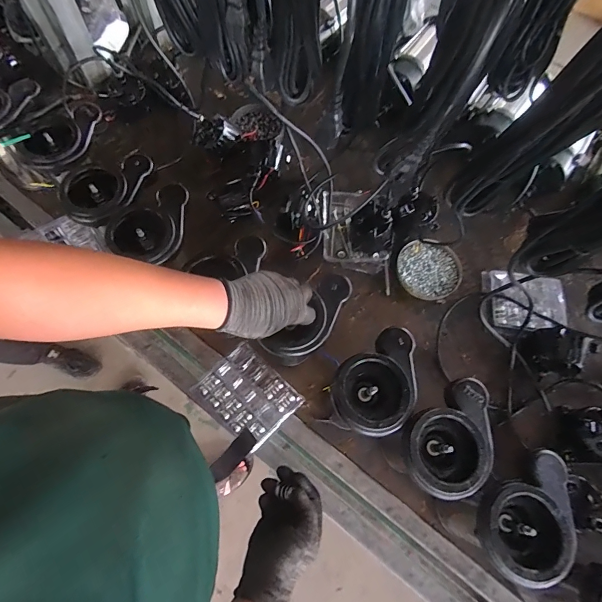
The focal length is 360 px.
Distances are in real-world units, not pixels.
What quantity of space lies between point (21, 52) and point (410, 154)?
1153 mm

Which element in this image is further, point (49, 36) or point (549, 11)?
point (49, 36)

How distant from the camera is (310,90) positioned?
0.51 m

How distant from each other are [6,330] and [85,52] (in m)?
0.81

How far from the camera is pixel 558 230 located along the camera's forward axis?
0.38 m

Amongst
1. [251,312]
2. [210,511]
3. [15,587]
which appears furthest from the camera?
[251,312]

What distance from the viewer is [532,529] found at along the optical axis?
472 mm

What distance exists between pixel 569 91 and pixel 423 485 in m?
0.47

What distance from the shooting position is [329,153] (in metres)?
0.78

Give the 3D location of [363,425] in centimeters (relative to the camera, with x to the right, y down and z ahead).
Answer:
(8.7, 17.2, 50.0)

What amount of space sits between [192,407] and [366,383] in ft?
3.47

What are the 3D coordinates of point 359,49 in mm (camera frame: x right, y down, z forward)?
(58, -249, 355)

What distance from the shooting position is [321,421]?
683mm

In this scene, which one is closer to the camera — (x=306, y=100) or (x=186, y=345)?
(x=306, y=100)

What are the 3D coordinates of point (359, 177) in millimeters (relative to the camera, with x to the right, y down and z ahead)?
(147, -312, 908)

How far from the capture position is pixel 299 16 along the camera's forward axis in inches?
16.34

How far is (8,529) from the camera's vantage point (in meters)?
0.21

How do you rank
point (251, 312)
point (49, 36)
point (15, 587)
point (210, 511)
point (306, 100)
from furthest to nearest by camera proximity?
point (49, 36)
point (306, 100)
point (251, 312)
point (210, 511)
point (15, 587)

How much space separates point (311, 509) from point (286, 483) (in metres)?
0.05

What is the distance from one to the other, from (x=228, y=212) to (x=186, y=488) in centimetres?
56.1

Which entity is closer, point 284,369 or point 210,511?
point 210,511

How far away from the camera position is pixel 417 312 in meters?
0.78

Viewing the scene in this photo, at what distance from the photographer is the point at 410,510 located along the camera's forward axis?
2.077ft
